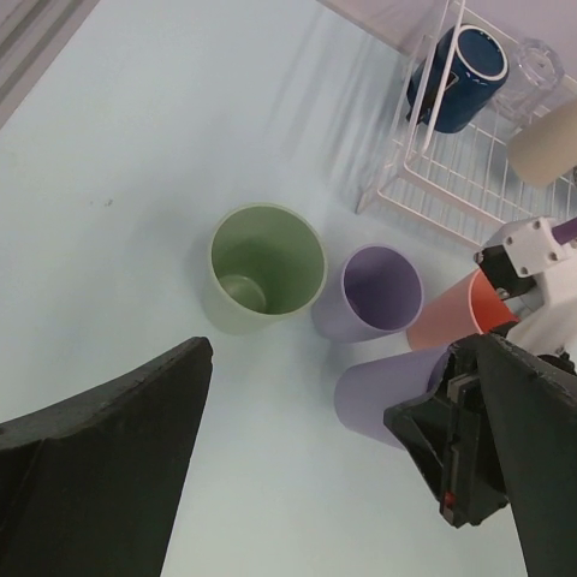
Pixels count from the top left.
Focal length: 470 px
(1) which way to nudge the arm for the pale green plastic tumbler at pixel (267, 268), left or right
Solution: Left.
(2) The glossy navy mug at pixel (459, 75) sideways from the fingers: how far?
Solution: 4.7in right.
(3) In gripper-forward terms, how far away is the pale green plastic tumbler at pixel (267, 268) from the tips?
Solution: 8.2in.
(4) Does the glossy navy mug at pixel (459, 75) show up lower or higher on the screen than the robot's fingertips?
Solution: Higher.
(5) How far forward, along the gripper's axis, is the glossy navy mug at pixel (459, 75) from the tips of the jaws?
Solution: 15.8in.
